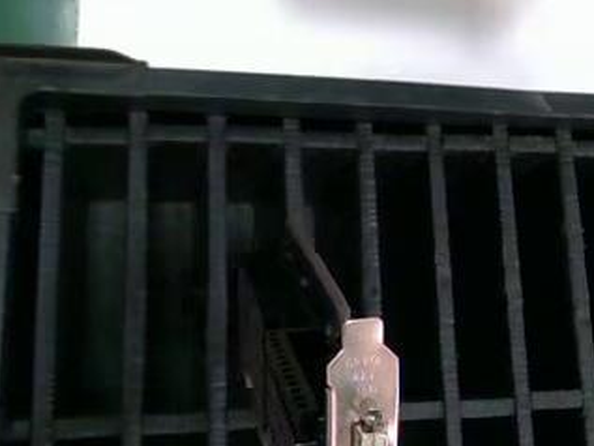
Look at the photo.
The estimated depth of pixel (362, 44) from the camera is 53.7 cm.
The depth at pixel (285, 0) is 53.3 cm.
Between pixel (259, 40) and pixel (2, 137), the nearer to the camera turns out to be pixel (2, 137).
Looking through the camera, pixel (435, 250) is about 38.4 cm away.
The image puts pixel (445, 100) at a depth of 38.4 cm.
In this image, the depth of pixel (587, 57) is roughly 57.0 cm.
